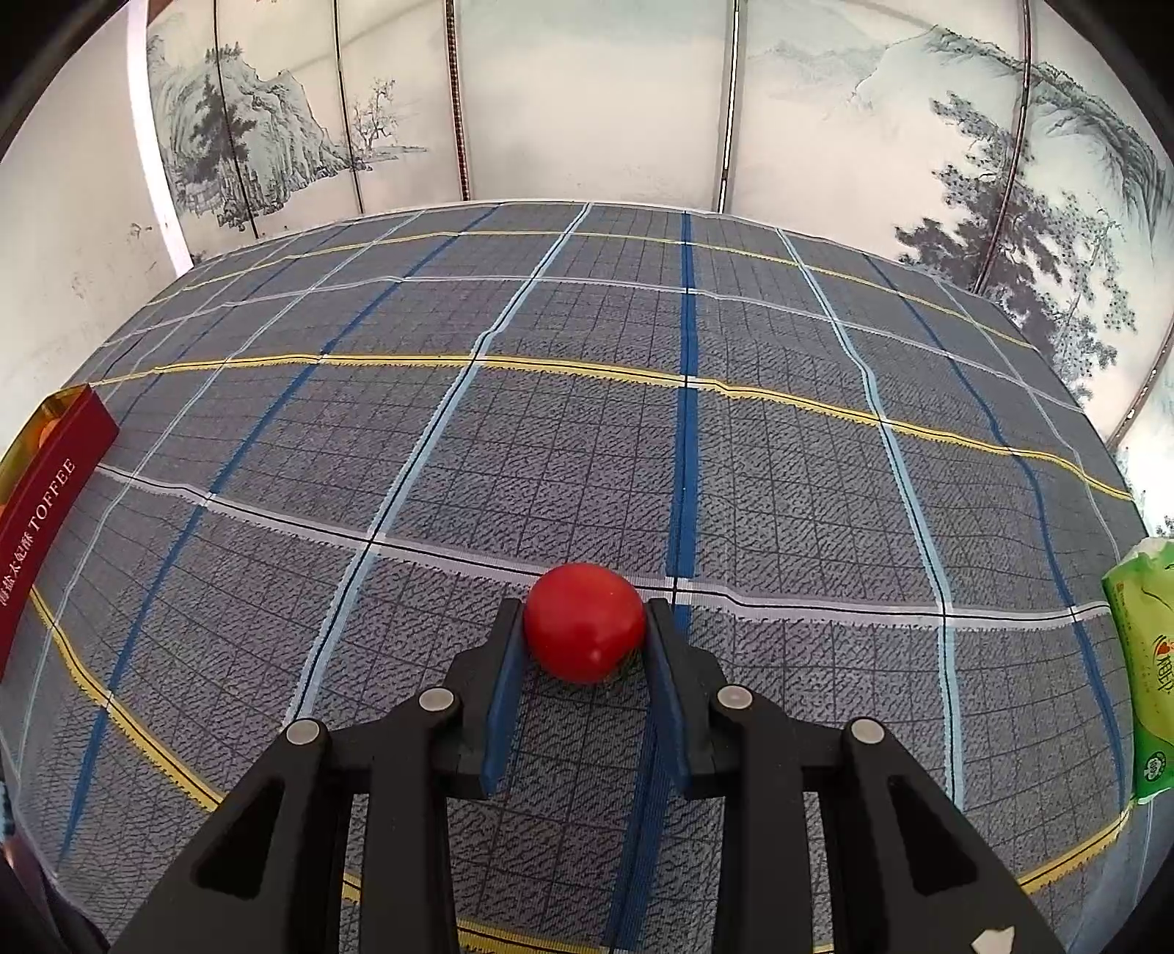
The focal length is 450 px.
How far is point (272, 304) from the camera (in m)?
0.30
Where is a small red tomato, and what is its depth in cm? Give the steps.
Location: (585, 621)
Edges: (537, 662), (626, 579)
Span in pixels = √((626 − 537)² + (662 − 579)²) = 122 px
True span ≈ 3.1 cm
Distance = focal length × true span ÷ span in pixels = 450 × 3.1 ÷ 122 = 11.4 cm
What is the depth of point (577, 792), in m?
0.10
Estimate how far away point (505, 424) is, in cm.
18.3
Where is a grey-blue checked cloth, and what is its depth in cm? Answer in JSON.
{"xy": [661, 441], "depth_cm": 17.6}
